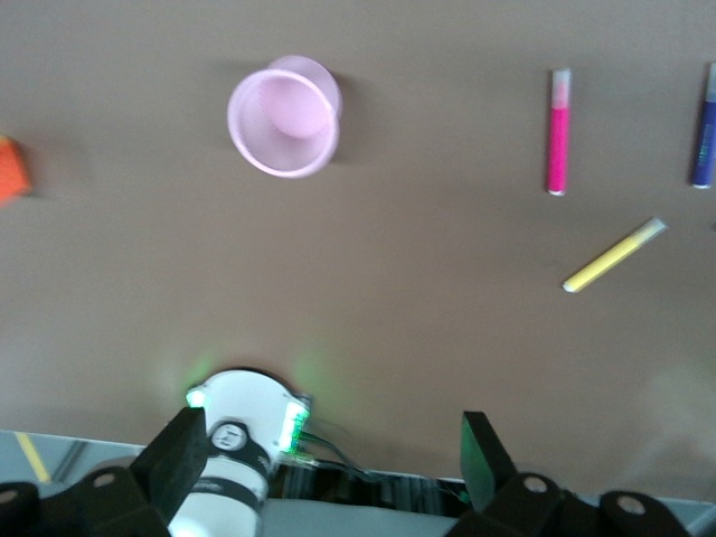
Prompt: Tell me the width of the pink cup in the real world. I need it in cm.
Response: about 9.2 centimetres

